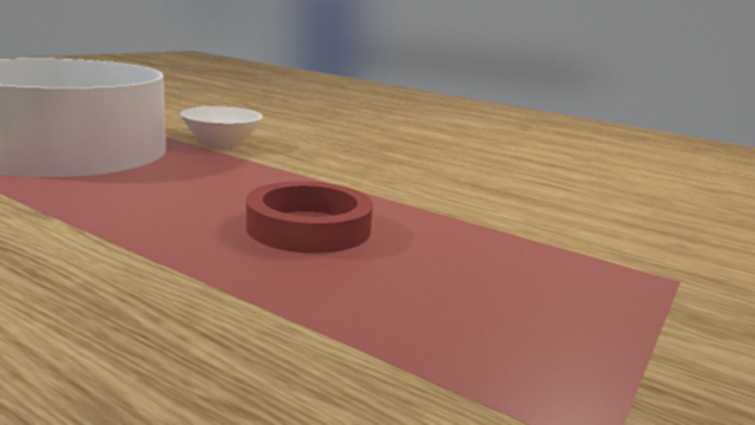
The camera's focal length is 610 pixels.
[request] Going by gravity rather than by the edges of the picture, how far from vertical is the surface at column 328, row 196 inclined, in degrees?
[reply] 0°.
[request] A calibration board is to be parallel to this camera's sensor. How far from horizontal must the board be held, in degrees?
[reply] 70°.
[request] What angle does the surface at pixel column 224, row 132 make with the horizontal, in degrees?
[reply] 56°.
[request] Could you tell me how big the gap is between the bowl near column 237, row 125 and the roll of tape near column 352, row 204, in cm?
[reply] 18cm.
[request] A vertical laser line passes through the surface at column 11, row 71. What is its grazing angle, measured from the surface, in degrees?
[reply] 0°.
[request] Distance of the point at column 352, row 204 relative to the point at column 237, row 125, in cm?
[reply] 24cm.
